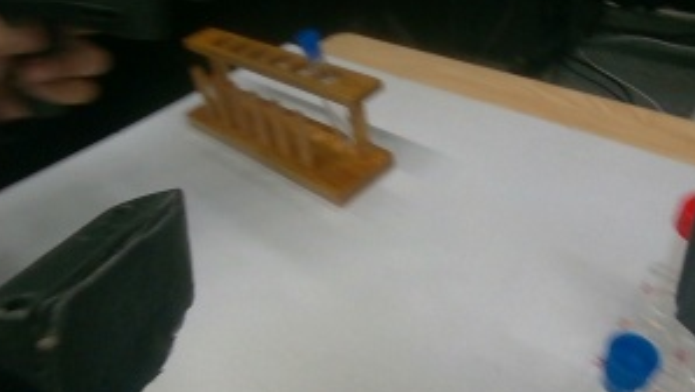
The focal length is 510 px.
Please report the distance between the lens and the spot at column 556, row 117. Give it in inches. 20 in.
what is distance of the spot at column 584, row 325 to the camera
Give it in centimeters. Looks like 30 cm.
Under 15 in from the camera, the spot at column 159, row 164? no
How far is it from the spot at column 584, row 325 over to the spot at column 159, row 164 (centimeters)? Roughly 41 cm in a straight line.
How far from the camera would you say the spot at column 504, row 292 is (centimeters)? I'd say 33 cm.
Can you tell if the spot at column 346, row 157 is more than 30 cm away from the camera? yes
